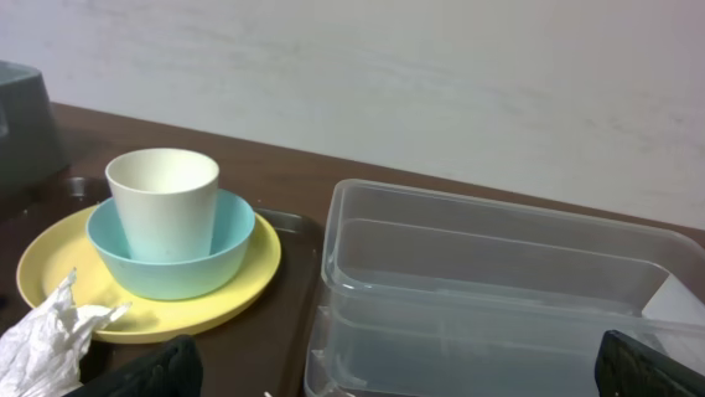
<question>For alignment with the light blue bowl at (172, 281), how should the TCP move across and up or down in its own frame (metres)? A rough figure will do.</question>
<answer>left by 0.16 m; down by 0.09 m</answer>
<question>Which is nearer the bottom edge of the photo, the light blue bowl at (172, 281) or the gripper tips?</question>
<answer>the gripper tips</answer>
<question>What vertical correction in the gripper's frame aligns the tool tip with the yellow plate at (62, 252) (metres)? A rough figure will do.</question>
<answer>down by 0.08 m</answer>
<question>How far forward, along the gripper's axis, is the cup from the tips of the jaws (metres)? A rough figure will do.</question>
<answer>0.23 m</answer>
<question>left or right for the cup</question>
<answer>left</answer>
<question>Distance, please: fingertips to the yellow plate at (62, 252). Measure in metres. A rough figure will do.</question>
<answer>0.34 m</answer>
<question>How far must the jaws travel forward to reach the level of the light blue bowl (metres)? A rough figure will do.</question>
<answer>0.17 m</answer>
